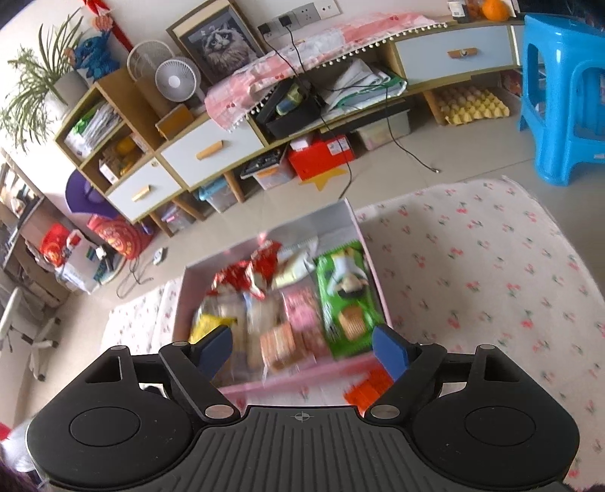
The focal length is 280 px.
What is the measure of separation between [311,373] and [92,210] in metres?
1.341

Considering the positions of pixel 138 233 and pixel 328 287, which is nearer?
pixel 328 287

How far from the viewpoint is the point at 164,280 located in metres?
1.084

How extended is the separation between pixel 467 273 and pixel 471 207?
3.52 inches

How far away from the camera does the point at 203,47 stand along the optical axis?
2.560 feet

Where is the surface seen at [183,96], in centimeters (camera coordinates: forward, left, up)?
(83.0, 43.3, 59.4)

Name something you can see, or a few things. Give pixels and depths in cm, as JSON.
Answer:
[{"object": "green cracker packet", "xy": [346, 303], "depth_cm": 23.8}, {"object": "red-and-white packets", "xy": [246, 273], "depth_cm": 34.3}]

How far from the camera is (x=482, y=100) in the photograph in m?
0.801

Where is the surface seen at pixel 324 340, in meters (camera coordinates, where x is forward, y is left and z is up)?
(0.245, -0.018, -0.071)

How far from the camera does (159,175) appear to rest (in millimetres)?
958

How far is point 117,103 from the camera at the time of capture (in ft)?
2.337

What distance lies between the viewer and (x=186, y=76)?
0.767 metres

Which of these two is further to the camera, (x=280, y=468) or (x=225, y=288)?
(x=225, y=288)

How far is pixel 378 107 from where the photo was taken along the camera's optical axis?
793 millimetres

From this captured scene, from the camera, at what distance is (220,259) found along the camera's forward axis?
14.48 inches

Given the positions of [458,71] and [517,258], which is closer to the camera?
[517,258]

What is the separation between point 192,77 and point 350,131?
58.6 cm

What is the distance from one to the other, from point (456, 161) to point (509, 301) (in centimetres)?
70.7
